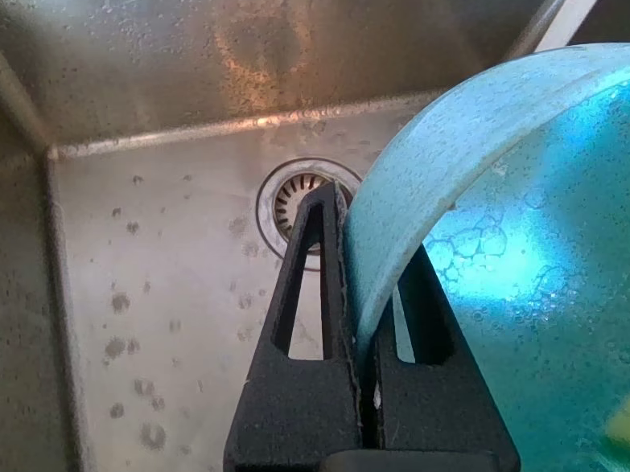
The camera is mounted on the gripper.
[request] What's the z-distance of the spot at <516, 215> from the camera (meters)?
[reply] Around 0.156 m.
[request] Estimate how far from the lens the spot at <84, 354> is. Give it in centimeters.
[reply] Around 42.1 cm.
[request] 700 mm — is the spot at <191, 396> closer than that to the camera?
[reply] Yep.
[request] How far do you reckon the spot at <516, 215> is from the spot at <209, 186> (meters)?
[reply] Around 0.371 m.
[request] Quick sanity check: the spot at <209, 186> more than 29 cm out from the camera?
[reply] Yep.
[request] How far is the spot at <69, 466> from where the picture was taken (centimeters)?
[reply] Around 37.4 cm.
